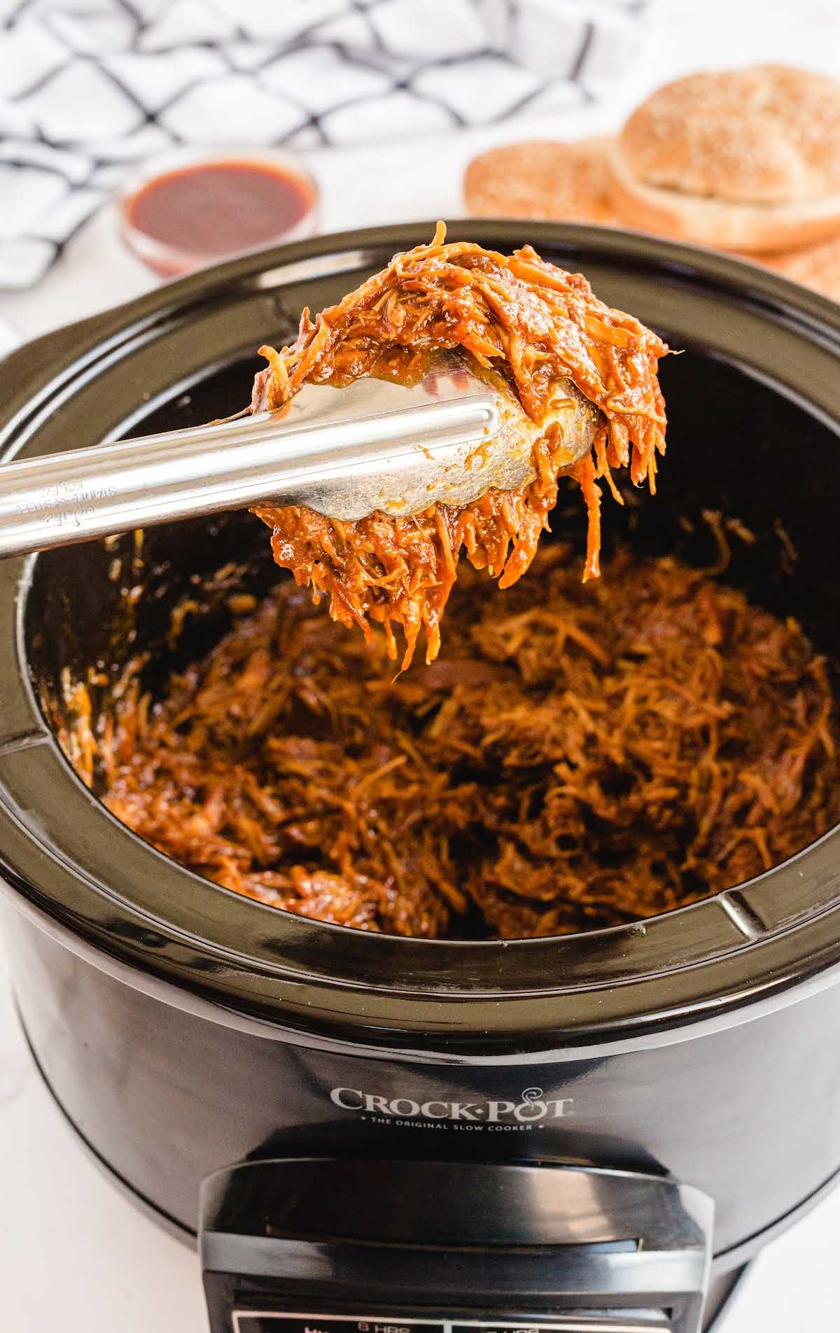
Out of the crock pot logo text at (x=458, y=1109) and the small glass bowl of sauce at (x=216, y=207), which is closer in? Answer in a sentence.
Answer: Of the crock pot logo text at (x=458, y=1109) and the small glass bowl of sauce at (x=216, y=207), the shallower in depth is the crock pot logo text.
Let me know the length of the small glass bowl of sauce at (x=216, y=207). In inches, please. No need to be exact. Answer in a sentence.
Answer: The actual length of the small glass bowl of sauce at (x=216, y=207) is close to 4 inches.
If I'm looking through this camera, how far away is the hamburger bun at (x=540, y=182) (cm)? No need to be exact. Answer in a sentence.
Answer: Relative to the camera, the hamburger bun at (x=540, y=182) sits at a depth of 105 centimetres.
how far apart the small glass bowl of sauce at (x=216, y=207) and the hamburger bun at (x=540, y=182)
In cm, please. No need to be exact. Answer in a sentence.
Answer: The small glass bowl of sauce at (x=216, y=207) and the hamburger bun at (x=540, y=182) sit about 17 centimetres from each other.
